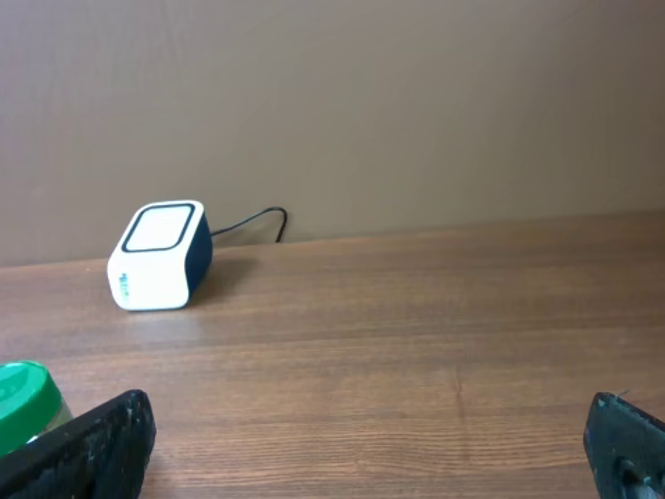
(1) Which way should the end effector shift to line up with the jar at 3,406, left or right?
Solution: Left
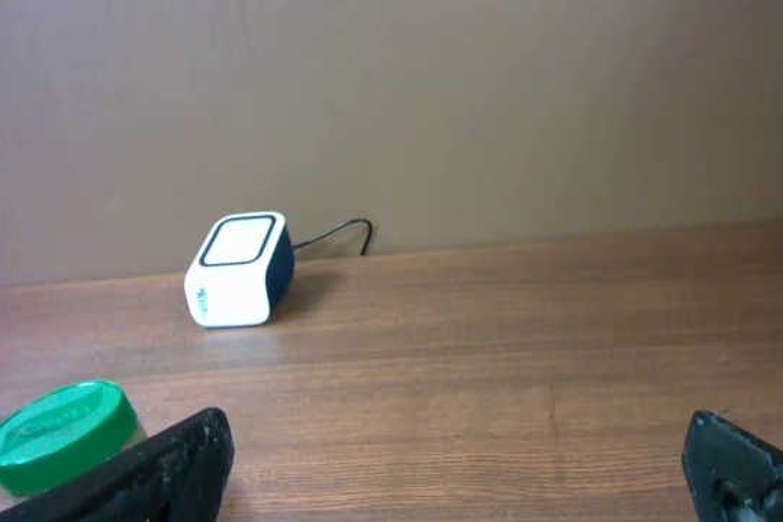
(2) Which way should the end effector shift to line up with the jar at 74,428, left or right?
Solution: Left
